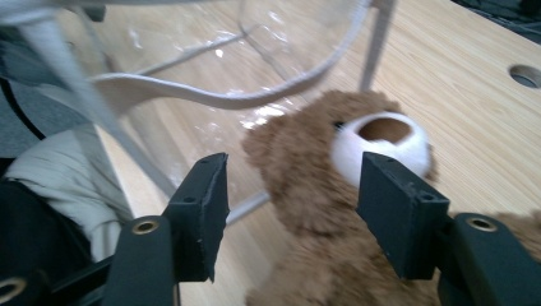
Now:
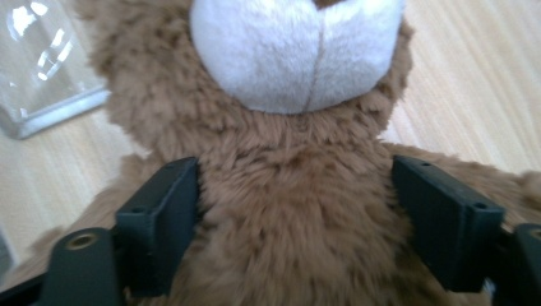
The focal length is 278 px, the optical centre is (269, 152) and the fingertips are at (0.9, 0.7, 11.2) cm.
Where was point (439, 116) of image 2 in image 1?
[466, 195]
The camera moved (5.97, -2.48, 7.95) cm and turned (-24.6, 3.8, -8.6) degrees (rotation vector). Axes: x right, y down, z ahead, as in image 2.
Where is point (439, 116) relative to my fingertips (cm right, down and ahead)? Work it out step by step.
In image 1: (466, 195)
Lens distortion: small, but the point shifts too little to triangulate reliably
Estimated depth ≈ 21.1 cm
Right of the camera = (x - centre x) · depth / focal length = (439 - 269) · 21.1 / 278 = 12.9 cm
Down from the camera = (y - centre y) · depth / focal length = (116 - 152) · 21.1 / 278 = -2.7 cm
Offset = (right, down, depth) - fingertips = (12.9, -2.7, 21.1) - (0.9, 0.7, 11.2) = (12.0, -3.4, 9.9) cm
Between the fingers? no
